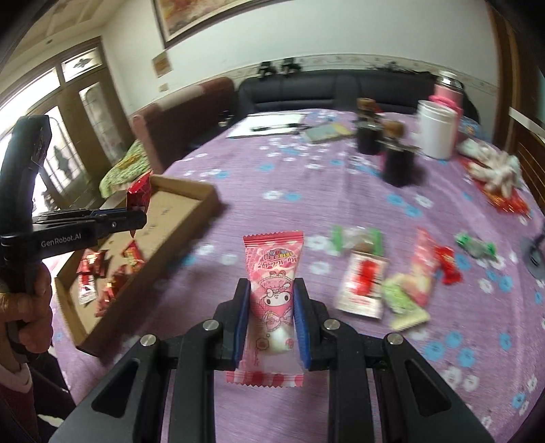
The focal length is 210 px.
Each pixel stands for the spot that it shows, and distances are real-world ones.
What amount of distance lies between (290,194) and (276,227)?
6.8cm

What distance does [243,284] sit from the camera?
0.359 ft

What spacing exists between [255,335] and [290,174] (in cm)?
28.1

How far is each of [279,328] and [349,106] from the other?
4.606 feet

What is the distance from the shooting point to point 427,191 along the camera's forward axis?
0.810ft

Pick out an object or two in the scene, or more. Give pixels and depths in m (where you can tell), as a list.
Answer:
- box (102,276): 0.245 m
- green-ended candy (358,239): 0.205 m
- white-and-red packet (363,285): 0.170 m
- red candy (448,264): 0.154 m
- white canister (438,130): 0.266 m
- pink flask (448,90)

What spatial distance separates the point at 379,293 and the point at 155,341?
16.6 centimetres

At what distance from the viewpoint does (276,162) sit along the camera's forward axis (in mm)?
379

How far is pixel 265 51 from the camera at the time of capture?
1.253 meters

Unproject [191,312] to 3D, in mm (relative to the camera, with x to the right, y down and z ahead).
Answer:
(-83, 86, 194)

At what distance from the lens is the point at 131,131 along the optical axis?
249.7 centimetres

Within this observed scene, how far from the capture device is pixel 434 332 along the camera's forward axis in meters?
0.128

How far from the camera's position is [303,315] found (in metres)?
0.083

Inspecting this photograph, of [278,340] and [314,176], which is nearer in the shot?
[278,340]

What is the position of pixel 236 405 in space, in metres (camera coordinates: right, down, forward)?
(-0.028, 0.142, 0.123)

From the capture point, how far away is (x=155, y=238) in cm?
28.6

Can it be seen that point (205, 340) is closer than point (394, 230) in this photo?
Yes

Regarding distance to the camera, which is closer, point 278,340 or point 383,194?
point 278,340
